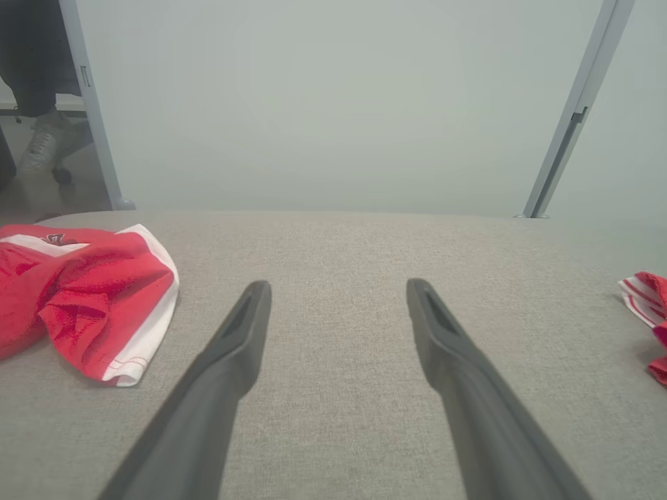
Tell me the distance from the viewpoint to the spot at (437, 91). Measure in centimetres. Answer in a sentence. In camera coordinates, the spot at (437, 91) has a depth of 71.0 centimetres.
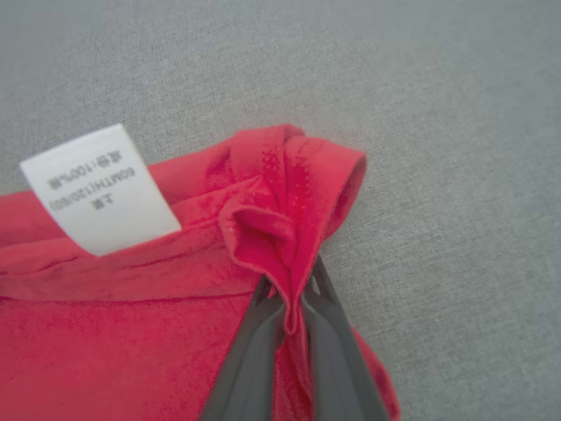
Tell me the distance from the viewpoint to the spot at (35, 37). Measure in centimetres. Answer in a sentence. In camera coordinates, the spot at (35, 37) has a depth of 22.2 centimetres.
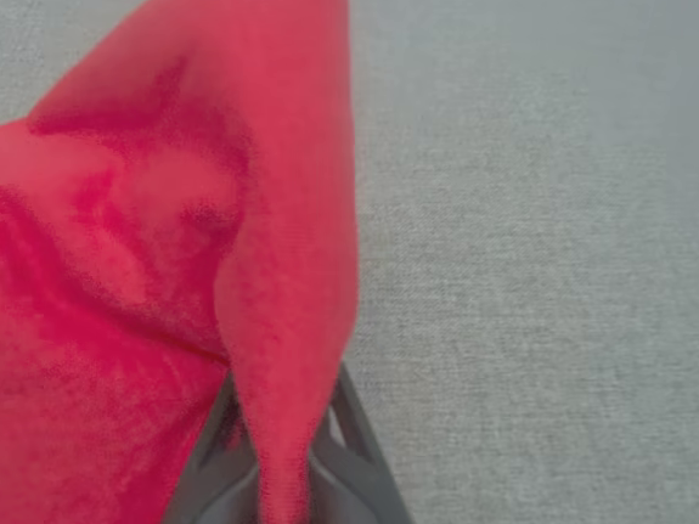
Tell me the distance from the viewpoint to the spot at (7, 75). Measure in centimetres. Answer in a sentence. In camera coordinates, the spot at (7, 75) has a depth of 21.9 centimetres.
